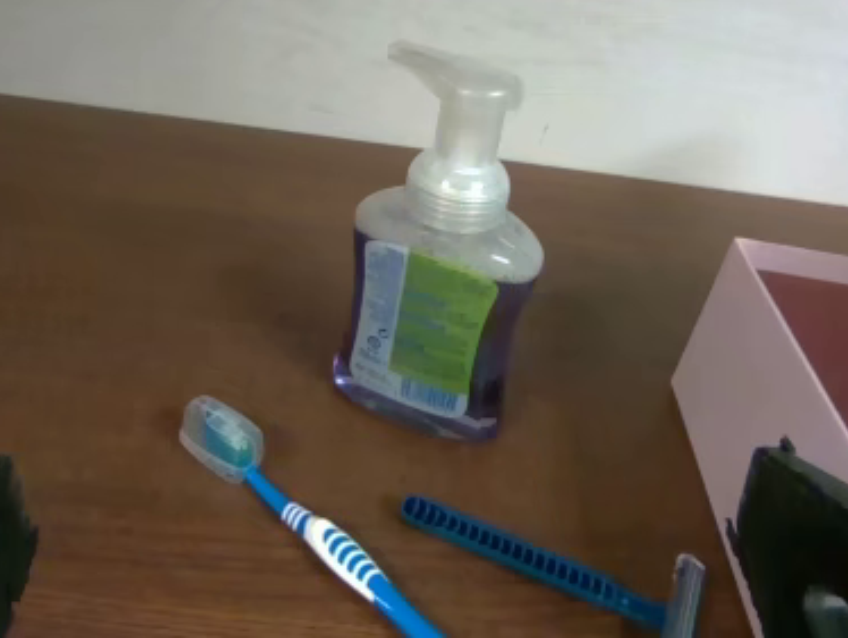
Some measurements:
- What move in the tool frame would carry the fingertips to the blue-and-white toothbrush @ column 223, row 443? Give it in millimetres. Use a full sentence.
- In the end effector's own frame, reaching the blue-and-white toothbrush @ column 223, row 443 takes a move of 68 mm left, 137 mm down and 159 mm forward.
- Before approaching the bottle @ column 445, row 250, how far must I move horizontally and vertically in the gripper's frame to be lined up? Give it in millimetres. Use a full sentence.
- In the gripper frame, pointing the fingers straight at the bottle @ column 445, row 250 calls for a shift of 22 mm right and 63 mm down.
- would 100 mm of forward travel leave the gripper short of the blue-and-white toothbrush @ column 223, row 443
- Yep.
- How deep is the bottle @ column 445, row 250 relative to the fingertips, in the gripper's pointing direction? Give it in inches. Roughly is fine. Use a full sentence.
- The forward distance from the fingertips along the gripper's pointing direction to the bottle @ column 445, row 250 is 7 in.
